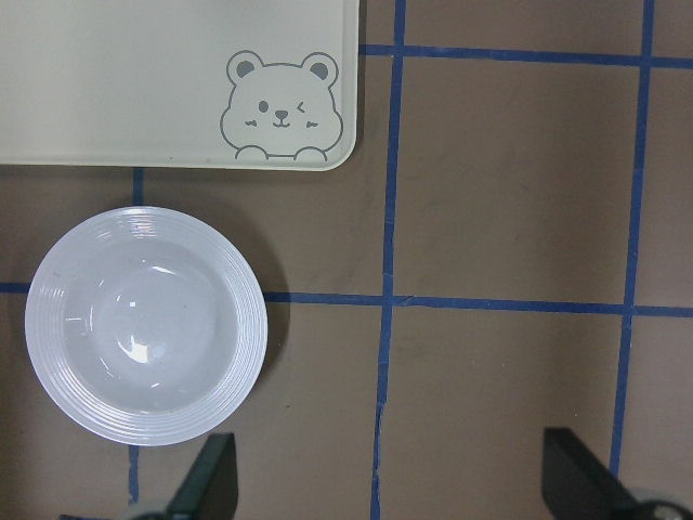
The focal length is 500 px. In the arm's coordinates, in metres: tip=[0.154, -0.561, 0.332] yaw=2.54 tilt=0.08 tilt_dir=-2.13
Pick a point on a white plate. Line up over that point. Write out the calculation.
White plate: pixel (147, 316)
Going straight down, the gripper lands at: (364, 315)
Offset right in the image ≈ -0.211 m
Offset up in the image ≈ 0.003 m
Image right, in the arm's axes = (cos(yaw), sin(yaw)) = (cos(2.54), sin(2.54)) = (-0.824, 0.566)
Image up, in the arm's axes = (-sin(yaw), cos(yaw)) = (-0.566, -0.824)
Move = offset right × image right + offset up × image up = -0.211 × (-0.824, 0.566) + 0.003 × (-0.566, -0.824) = (0.172, -0.122) m
New position = tip + move = (0.154, -0.561) + (0.172, -0.122) = (0.326, -0.683) m
Length of the move = √(0.172² + (-0.122)²) = 0.211 m
Lined up before moving (within 0.02 m)? 0.211 ≥ 0.02, so no
